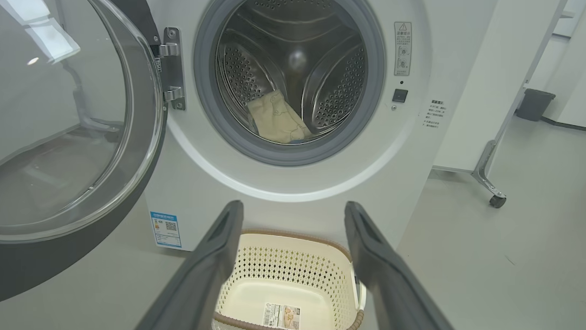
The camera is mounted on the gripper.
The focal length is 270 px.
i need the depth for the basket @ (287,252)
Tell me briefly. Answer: Around 60.5 cm.
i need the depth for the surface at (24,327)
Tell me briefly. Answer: Around 47.6 cm.
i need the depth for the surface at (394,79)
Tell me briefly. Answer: Around 43.8 cm.
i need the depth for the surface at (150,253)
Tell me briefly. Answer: Around 67.4 cm.
